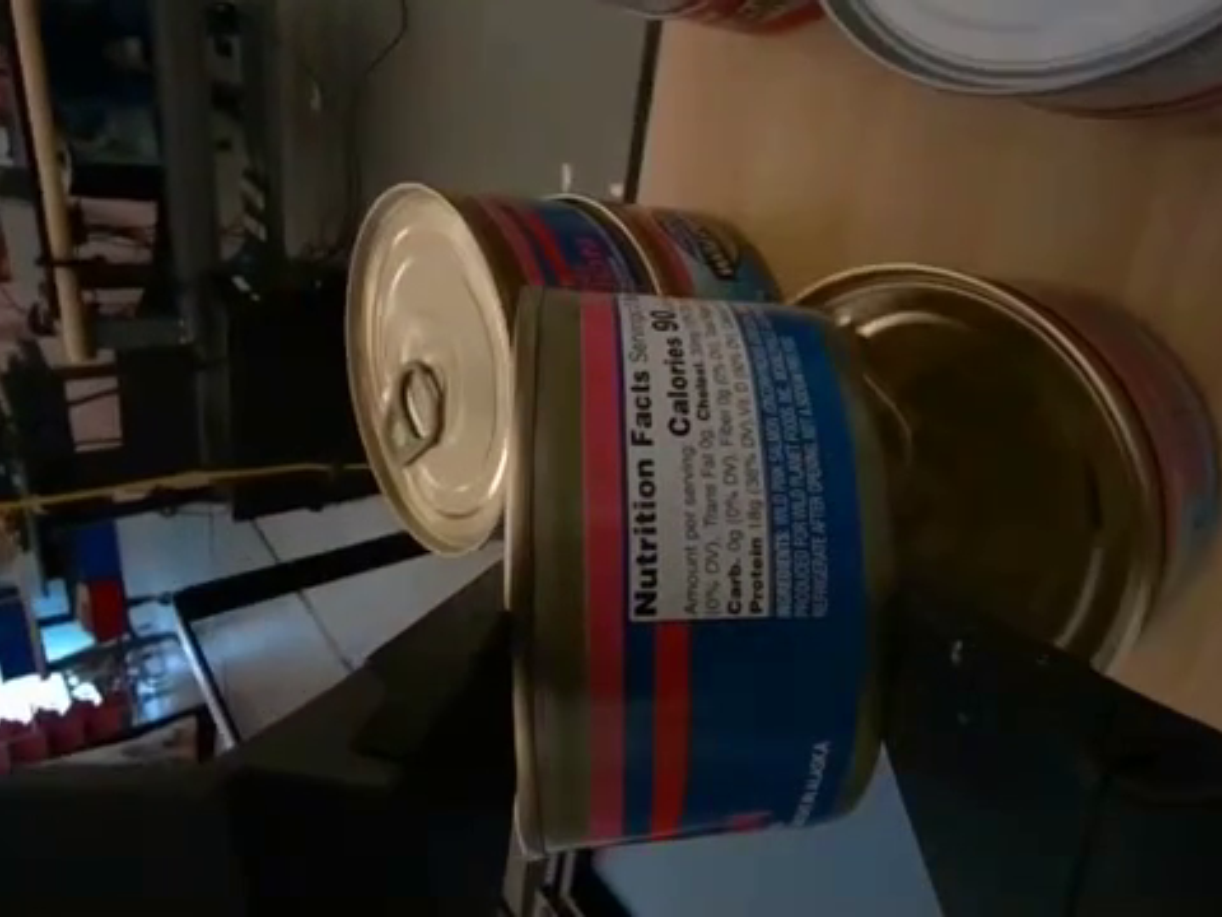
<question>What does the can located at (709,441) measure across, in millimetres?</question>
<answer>44</answer>
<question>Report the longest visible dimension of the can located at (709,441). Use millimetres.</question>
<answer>67</answer>
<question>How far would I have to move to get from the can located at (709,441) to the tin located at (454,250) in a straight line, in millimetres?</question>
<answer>95</answer>
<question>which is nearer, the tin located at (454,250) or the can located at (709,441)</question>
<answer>can</answer>
